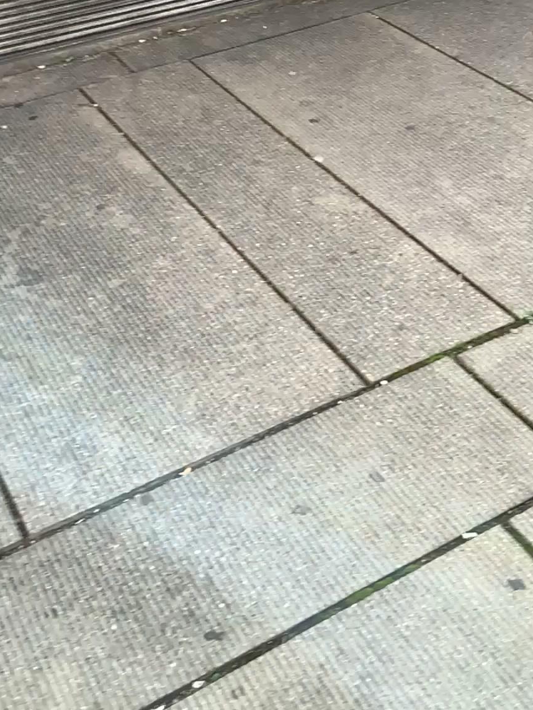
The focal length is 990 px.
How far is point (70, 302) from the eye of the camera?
2.31 m

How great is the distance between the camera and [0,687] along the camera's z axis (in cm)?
158

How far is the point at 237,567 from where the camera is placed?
1.74m

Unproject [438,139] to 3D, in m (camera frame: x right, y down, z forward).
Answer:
(0.50, -0.63, 2.83)

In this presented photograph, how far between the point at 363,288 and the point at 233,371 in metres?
0.41

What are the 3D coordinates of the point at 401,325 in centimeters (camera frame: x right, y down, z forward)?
(30, -7, 220)

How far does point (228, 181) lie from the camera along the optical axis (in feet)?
8.81

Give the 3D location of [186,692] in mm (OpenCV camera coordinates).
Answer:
(-123, 520, 1575)

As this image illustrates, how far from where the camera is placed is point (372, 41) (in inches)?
132

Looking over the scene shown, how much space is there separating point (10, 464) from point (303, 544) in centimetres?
59

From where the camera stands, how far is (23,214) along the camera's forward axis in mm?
2605

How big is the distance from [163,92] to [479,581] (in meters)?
1.98

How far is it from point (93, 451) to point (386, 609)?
2.12ft

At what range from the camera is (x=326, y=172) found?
271 centimetres

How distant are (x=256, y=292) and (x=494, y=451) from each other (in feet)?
2.27

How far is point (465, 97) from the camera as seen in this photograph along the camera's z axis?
303 centimetres

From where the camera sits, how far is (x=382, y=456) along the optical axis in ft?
6.29
